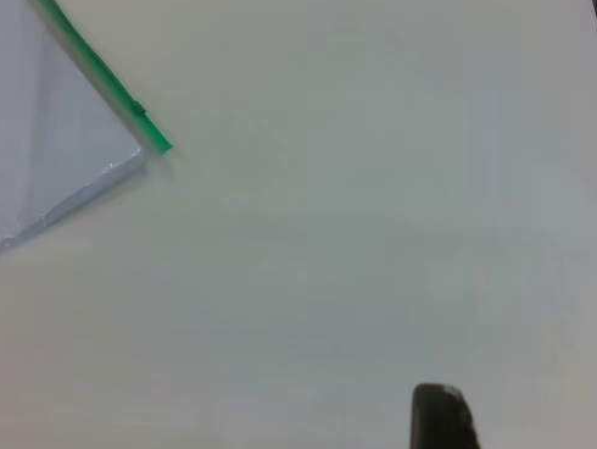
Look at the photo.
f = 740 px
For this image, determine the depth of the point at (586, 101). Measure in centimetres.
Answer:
61.2
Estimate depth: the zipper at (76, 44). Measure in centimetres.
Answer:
61.5
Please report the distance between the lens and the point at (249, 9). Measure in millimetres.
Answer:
650
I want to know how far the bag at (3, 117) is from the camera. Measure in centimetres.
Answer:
57.5
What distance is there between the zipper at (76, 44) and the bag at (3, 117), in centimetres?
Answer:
8.9
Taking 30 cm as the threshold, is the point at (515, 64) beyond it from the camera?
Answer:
yes
